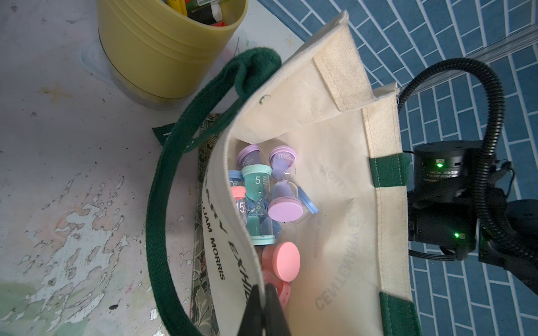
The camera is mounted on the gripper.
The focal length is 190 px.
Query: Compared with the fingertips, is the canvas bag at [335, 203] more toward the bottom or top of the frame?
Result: Top
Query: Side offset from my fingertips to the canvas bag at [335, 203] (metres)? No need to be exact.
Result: Right: 0.10 m
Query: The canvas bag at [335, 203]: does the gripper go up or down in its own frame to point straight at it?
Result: Down
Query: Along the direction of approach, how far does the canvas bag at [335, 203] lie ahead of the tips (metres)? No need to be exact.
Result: 0.16 m
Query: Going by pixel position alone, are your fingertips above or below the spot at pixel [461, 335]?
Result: Above
